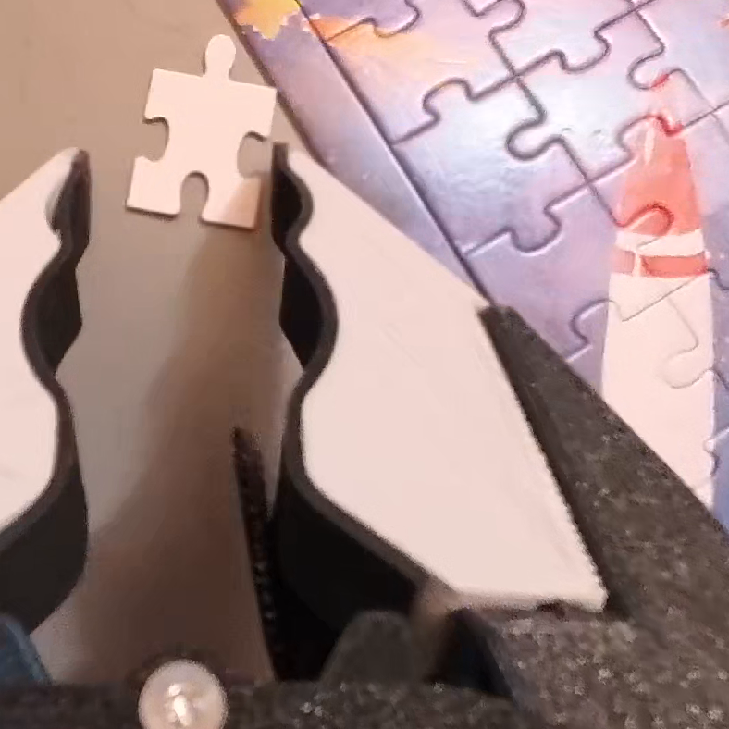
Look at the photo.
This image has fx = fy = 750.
From where this photo was taken, how far away is point (111,147)? Roughly 5.8 inches.
How far off is point (203,11) from whoever took this picture? I'd estimate 6.0 inches.
Point (608,604) and point (549,179): distance? I get 4.4 inches.
From this vantage point, how far off is point (608,604)? The depth is 2.9 inches.
Point (260,236) or point (368,553): which one is nearer the camera? Point (368,553), I think.
Tell me how far into the scene point (549,179) sits, measured from the camera. 6.5 inches or so.
